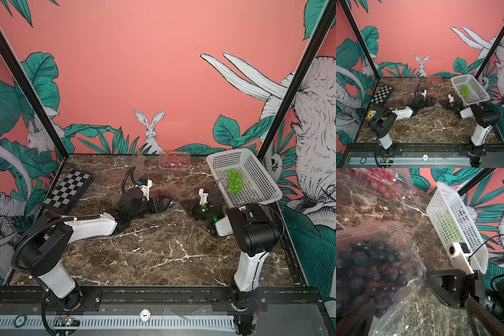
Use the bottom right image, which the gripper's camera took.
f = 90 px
The gripper's remaining advance to be level with the basket at pixel (454, 218) is 25.6 cm.
To aim directly at the basket at pixel (454, 218), the end effector must shift, in its own camera frame, up.
Laterally, the basket at pixel (454, 218) lies away from the gripper tips by 11.7 cm right.
